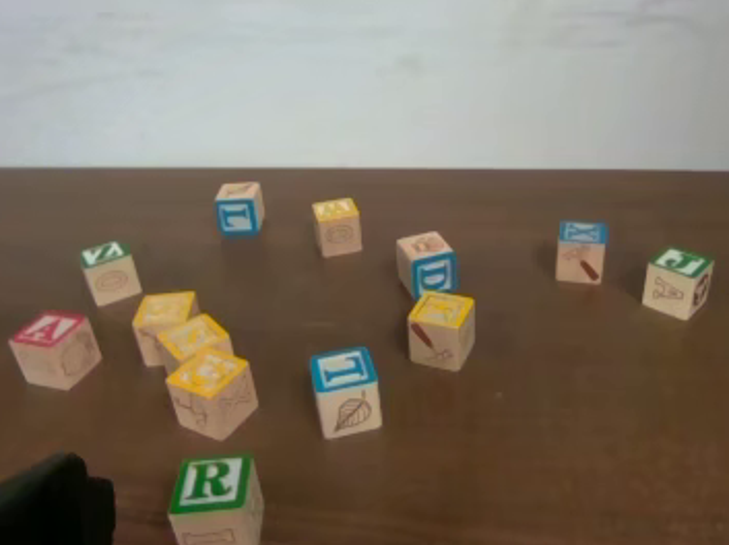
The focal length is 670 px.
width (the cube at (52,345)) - 4.4 cm.
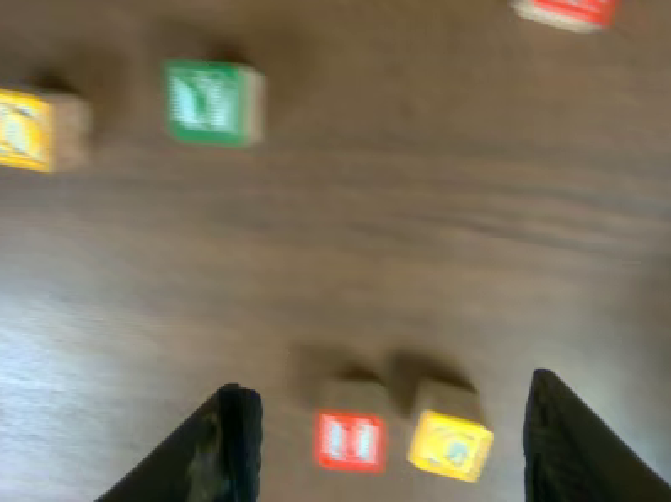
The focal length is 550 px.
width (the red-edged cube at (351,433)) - 3.3 cm.
